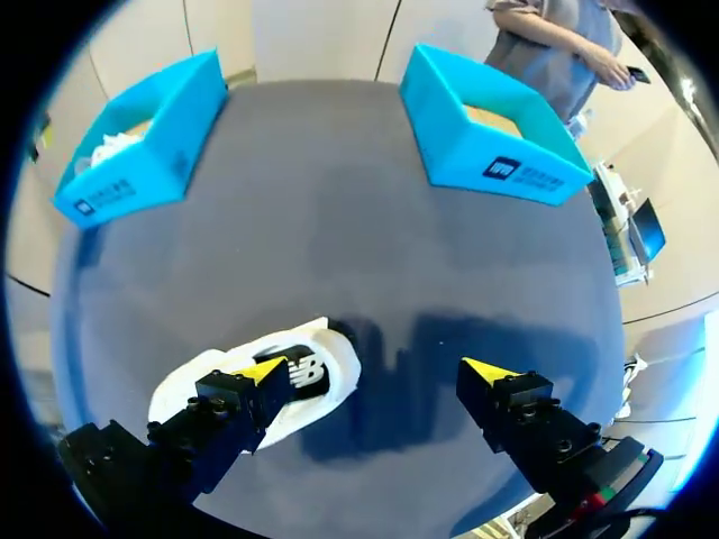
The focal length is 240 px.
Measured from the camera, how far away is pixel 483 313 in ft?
1.05

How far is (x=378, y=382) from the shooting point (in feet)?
0.88

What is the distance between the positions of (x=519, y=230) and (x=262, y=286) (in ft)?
1.43

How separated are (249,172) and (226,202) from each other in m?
0.06

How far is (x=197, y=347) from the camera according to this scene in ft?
0.76

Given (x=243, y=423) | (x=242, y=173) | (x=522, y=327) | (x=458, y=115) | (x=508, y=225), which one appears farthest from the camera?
(x=508, y=225)

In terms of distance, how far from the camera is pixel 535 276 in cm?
36.1

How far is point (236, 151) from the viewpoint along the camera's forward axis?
31.0cm

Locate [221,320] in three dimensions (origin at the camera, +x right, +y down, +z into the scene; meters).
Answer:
(-0.193, 0.056, 0.249)

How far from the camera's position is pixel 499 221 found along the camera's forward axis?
1.224ft

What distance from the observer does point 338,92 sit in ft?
1.28

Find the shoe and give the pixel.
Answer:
(294, 419)

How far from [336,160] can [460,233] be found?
22.5 cm

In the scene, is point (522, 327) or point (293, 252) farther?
point (522, 327)

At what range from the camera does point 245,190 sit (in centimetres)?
29.6

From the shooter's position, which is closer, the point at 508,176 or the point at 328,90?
the point at 508,176

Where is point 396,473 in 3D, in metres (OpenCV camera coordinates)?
(0.028, 0.267, 0.237)
